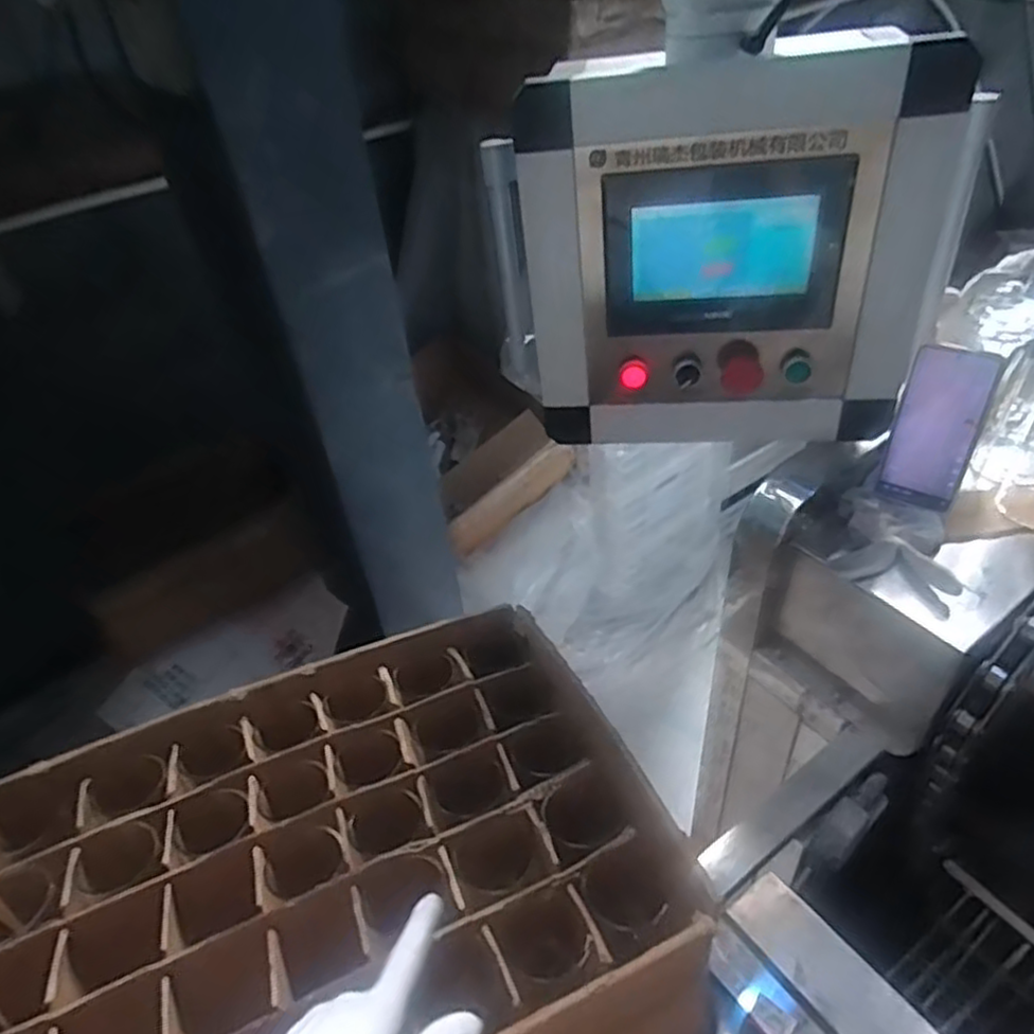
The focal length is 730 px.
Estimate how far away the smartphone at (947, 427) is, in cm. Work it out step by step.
Edges: (965, 348), (908, 503)
Actual size parallel to the image plane ≈ 16.6 cm
Size in the image = √((965 − 908)² + (503 − 348)²) = 165 px
Distance from the camera = focal length × actual size / size in the image = 730 × 16.6 / 165 = 73.4 cm
